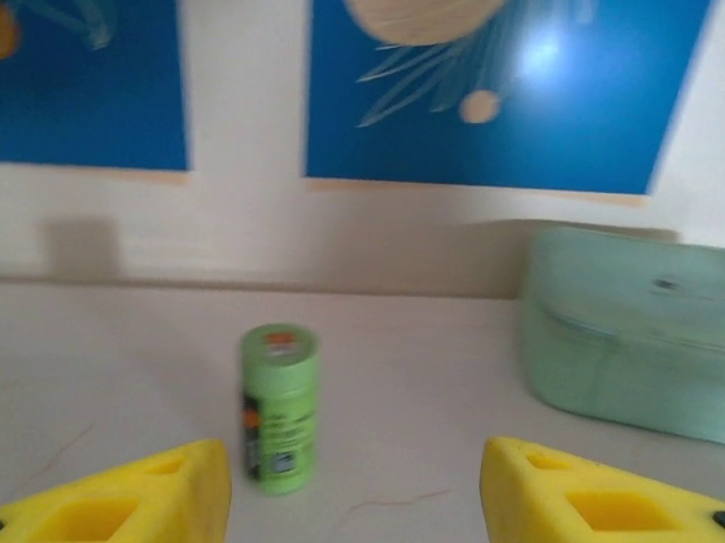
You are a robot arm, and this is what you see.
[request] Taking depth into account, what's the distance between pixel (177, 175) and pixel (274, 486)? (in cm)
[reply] 36.8 centimetres
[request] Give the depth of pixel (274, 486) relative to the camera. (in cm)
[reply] 33.5 centimetres
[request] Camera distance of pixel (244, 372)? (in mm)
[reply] 306 millimetres
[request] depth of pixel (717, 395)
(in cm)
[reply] 40.2 centimetres
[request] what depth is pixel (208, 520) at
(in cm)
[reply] 8.2 centimetres
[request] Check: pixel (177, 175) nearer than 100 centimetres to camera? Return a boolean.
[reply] true
